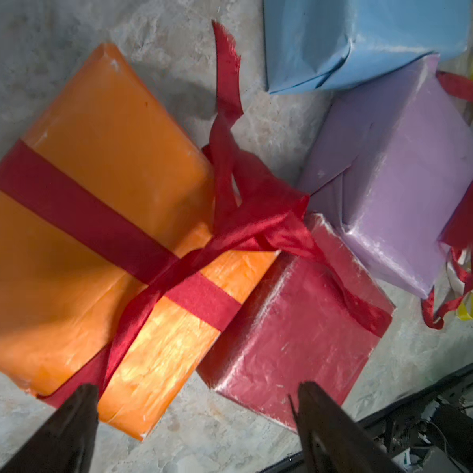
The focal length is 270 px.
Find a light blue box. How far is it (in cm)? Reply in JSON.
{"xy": [335, 43], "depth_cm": 16.9}
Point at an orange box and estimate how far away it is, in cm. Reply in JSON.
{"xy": [9, 291], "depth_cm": 11.2}
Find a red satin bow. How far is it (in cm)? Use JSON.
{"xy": [466, 230], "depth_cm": 22.8}
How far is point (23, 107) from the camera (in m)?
0.166
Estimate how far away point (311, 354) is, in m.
0.196
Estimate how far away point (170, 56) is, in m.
0.198
